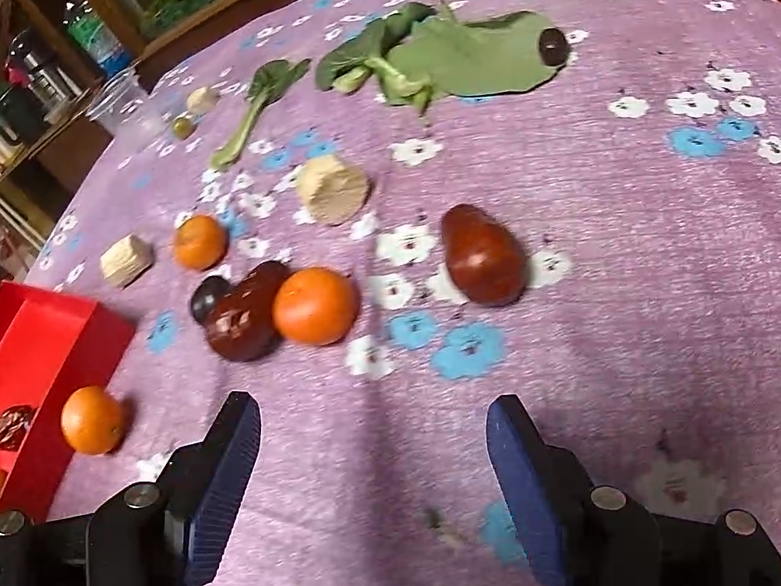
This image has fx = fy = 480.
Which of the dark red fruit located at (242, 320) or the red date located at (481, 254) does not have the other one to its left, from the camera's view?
the dark red fruit
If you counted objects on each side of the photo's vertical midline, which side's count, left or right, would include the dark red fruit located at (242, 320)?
left
